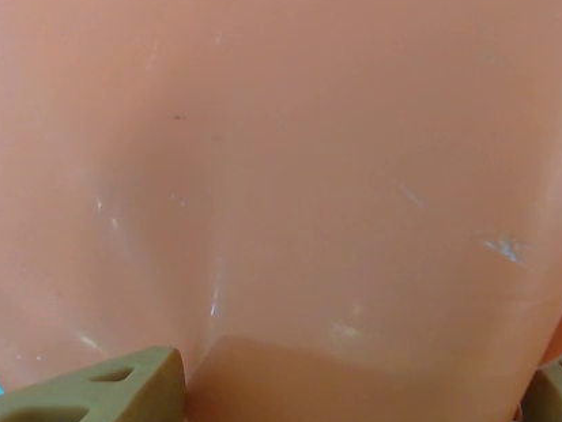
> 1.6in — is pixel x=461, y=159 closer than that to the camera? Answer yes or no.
no
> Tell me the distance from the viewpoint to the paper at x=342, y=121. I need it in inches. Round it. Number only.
3
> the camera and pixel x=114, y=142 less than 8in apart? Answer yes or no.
yes
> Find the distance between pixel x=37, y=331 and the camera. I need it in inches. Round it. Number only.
5
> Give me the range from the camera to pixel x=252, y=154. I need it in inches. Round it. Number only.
4
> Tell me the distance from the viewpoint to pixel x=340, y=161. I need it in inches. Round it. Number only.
3
